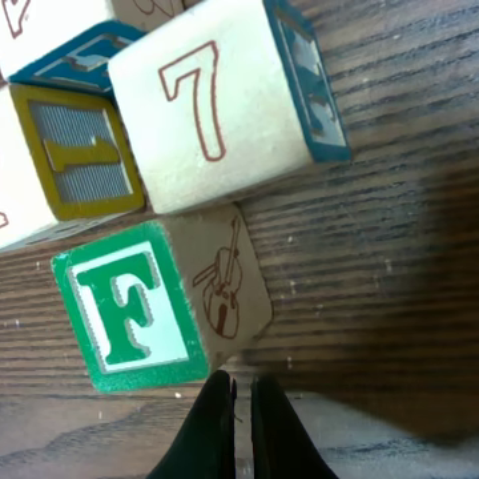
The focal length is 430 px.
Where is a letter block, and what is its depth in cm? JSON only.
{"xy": [161, 286], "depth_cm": 7.8}
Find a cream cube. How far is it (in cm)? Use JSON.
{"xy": [35, 161], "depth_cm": 8.6}
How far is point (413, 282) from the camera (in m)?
0.090
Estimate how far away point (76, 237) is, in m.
0.125
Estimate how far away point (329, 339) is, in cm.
9.9
